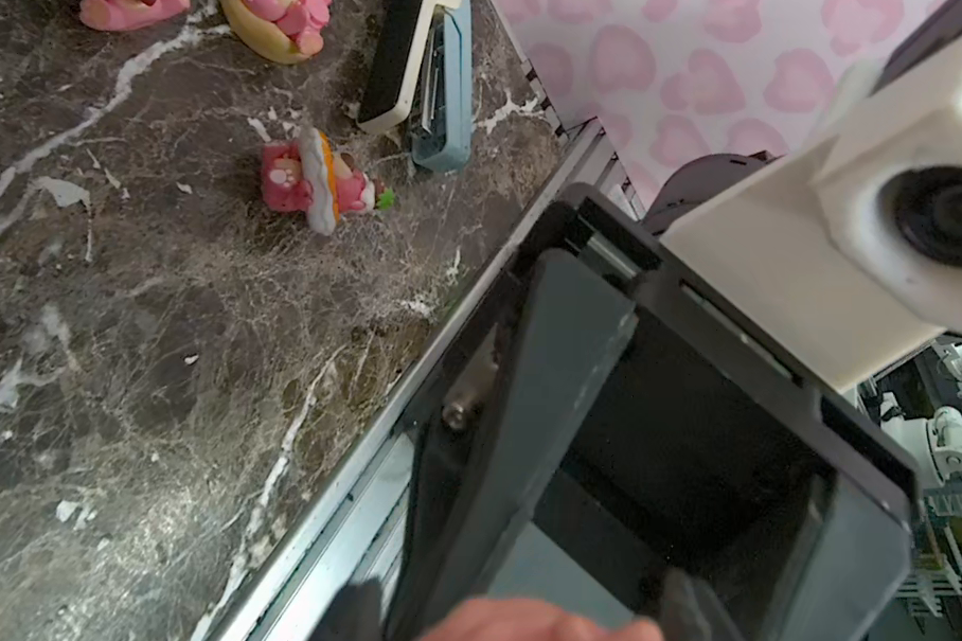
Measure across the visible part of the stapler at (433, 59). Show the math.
Physical size ~ 7.0 cm
Edges: (378, 45), (471, 69)
Apparent size = sqrt((471 - 378)**2 + (69 - 45)**2) = 96 px
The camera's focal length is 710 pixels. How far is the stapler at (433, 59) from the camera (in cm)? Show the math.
Distance from the camera = focal length * physical size / apparent size = 710 * 7.0 / 96 = 51.8 cm
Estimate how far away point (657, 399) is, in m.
0.158
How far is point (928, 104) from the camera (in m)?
0.103
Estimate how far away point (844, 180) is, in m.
0.117
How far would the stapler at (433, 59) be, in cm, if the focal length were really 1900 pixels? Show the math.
Distance from the camera = focal length * physical size / apparent size = 1900 * 7.0 / 96 = 138.5 cm
